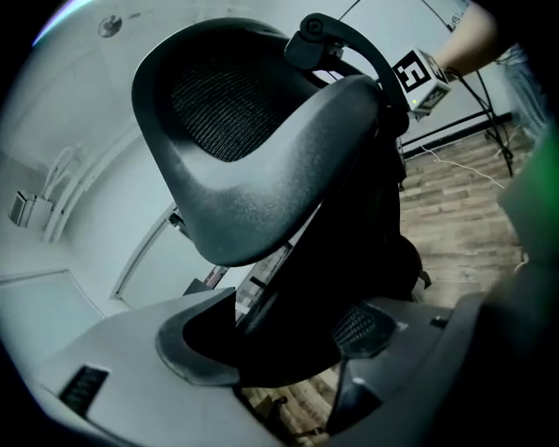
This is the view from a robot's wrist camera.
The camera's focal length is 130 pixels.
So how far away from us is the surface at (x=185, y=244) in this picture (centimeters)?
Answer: 150.0 cm.
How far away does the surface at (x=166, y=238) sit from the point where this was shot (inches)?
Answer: 54.9 in.
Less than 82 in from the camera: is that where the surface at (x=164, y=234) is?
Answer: Yes.
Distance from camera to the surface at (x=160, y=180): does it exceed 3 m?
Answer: No.
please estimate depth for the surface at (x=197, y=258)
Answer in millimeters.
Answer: 1547 mm.
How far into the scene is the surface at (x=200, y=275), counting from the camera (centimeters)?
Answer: 153.2 cm.
